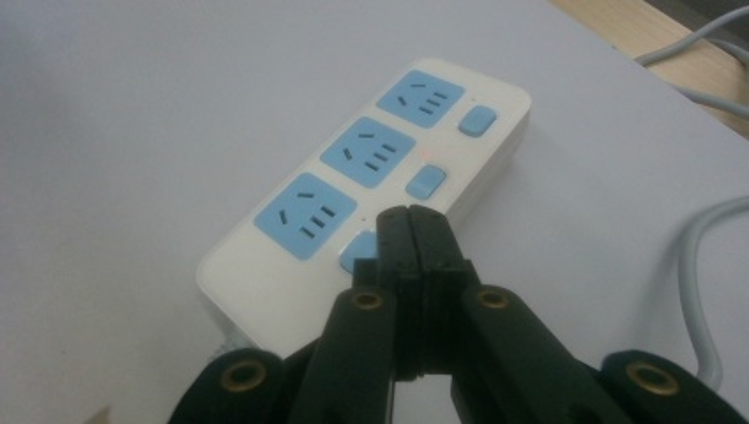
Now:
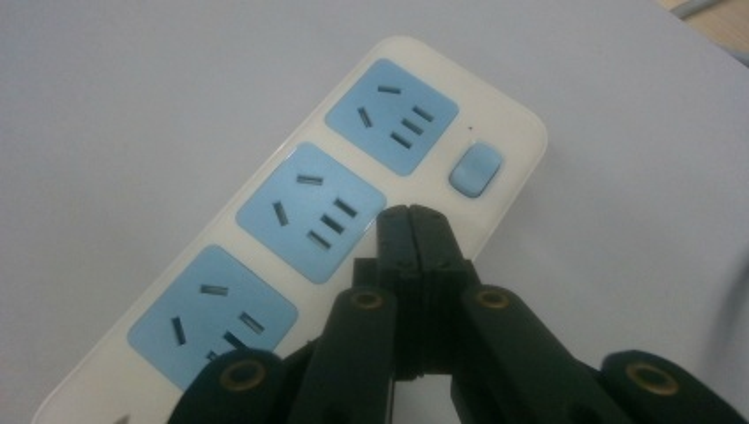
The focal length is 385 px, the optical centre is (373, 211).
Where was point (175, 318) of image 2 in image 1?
[281, 211]
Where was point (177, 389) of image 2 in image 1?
[283, 247]
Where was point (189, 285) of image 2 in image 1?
[291, 193]
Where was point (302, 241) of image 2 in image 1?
[361, 167]
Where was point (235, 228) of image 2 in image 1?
[319, 162]
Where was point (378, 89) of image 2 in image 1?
[411, 85]
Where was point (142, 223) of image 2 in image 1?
[250, 176]
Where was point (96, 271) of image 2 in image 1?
[220, 204]
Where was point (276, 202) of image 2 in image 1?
[345, 148]
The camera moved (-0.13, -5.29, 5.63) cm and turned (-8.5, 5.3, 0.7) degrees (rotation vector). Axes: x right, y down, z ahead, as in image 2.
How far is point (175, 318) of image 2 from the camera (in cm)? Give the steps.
In image 1: (281, 211)
Lens distortion: small
Corrected for the turn = (281, 211) rotated by (8.5, -5.3, -0.7) degrees = (241, 154)
Shift in y = 154 - 318 = -164 px
Pixels from centre = 154 - 211 = -57 px
Depth = (focal length * move down - pixels from centre * move ahead) / shift = (385 * (-5.29) - (-57) * 5.63) / (-164) = (-2036.65 - (-320.91)) / (-164) = -1715.74 / (-164) = 10.5 cm
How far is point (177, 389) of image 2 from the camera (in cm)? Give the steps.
In image 1: (283, 247)
Lens distortion: small
Corrected for the turn = (283, 247) rotated by (8.5, -5.3, -0.7) degrees = (245, 191)
Shift in y = 191 - 389 = -198 px
Pixels from centre = 191 - 211 = -20 px
Depth = (focal length * move down - pixels from centre * move ahead) / shift = (385 * (-5.29) - (-20) * 5.63) / (-198) = (-2036.65 - (-112.6)) / (-198) = -1924.05 / (-198) = 9.7 cm
